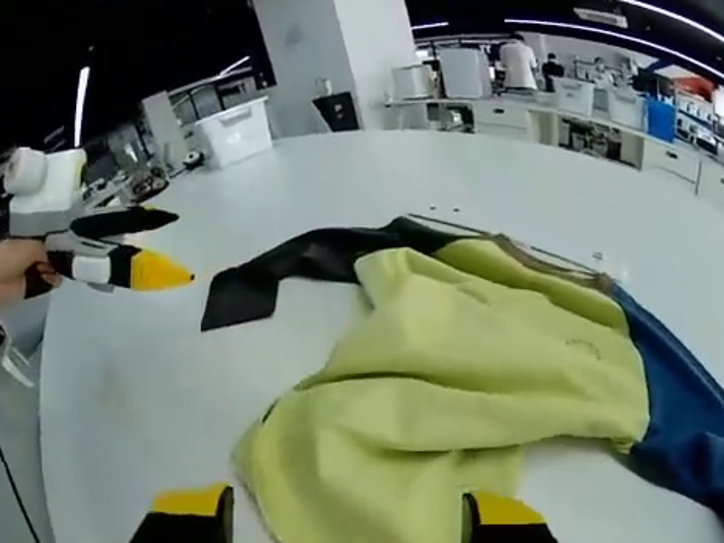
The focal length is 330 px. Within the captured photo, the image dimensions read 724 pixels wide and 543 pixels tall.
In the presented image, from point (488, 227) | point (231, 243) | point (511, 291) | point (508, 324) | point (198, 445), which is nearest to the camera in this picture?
point (198, 445)

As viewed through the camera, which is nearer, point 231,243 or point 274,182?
point 231,243

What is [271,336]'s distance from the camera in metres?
0.288

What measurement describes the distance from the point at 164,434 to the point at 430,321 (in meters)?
0.233

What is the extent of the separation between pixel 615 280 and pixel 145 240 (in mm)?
883

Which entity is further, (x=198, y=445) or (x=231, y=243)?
(x=231, y=243)

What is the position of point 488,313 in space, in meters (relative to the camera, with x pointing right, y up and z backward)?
(0.103, -0.031, -0.253)

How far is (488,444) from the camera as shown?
0.537 feet

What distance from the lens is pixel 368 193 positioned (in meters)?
0.556

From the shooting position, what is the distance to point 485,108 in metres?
1.946

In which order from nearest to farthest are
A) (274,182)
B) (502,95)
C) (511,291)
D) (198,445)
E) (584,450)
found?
(584,450) < (198,445) < (511,291) < (274,182) < (502,95)

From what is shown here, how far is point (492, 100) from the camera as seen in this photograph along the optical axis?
6.302 ft

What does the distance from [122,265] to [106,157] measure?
20.584ft

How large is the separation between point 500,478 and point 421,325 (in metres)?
0.117

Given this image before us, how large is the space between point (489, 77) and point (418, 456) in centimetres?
262.9

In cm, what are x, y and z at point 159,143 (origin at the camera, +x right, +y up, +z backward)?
(-338.5, 242.7, -464.0)

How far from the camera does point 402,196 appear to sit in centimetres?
52.1

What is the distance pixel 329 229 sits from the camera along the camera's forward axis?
410mm

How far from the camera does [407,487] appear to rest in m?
0.156

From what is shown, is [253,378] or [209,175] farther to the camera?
[209,175]

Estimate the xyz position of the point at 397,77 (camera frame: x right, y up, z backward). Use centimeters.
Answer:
(29.5, 156.4, -226.8)

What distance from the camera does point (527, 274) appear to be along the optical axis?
0.927ft

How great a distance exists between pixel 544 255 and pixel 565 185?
0.287 m
